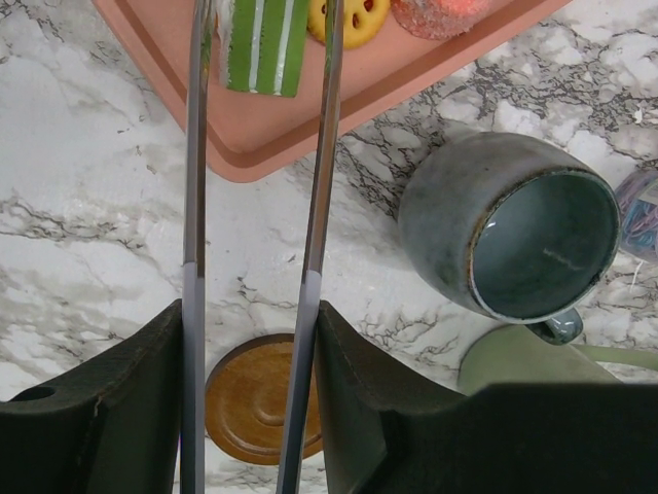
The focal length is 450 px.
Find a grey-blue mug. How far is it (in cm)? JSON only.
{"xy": [510, 218], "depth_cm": 27.7}
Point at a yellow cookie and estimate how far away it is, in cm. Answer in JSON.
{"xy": [364, 25], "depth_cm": 21.6}
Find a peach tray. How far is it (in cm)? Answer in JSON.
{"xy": [261, 133], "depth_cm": 24.0}
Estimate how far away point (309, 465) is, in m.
0.356
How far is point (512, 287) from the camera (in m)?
0.253
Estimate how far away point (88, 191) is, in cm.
25.5
